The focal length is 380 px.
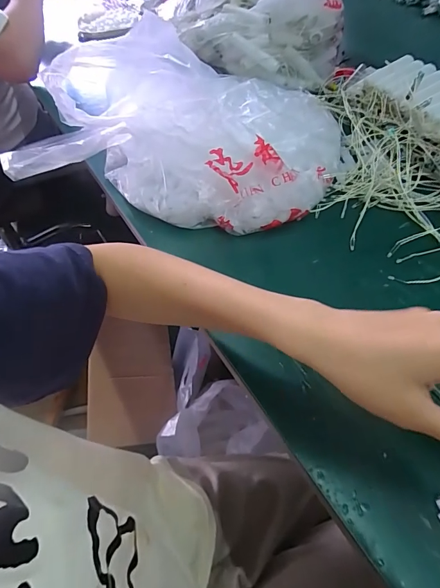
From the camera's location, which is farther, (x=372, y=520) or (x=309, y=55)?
(x=309, y=55)

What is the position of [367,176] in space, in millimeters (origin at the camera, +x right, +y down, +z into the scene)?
(184, -150, 461)

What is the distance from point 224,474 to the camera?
1.794 ft

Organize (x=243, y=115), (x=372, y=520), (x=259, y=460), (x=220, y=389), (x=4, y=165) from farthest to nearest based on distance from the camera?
(x=220, y=389) → (x=259, y=460) → (x=243, y=115) → (x=4, y=165) → (x=372, y=520)

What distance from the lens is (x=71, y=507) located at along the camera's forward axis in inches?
9.91

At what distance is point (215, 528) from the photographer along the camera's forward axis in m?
0.503

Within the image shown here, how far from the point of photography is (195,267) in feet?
0.967

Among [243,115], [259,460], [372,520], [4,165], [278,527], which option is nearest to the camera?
[372,520]

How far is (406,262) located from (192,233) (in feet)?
0.770

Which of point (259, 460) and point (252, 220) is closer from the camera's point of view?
point (252, 220)

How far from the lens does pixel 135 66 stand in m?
0.420

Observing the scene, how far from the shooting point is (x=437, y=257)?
395 millimetres

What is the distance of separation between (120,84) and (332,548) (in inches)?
25.19

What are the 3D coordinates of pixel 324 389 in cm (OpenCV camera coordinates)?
(8.6, 7.6, 32.5)

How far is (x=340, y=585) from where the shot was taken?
0.474 meters

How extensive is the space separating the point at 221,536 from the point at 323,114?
1.854 ft

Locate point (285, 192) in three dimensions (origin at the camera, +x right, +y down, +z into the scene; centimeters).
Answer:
(7.3, -11.5, 41.0)

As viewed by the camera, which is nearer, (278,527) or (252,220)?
(252,220)

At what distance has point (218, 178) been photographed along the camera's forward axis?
0.414 metres

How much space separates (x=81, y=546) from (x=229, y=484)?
1.063 feet

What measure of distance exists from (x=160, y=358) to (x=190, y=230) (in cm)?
57.8

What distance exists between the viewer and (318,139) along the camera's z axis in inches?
18.03

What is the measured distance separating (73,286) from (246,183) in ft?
0.751
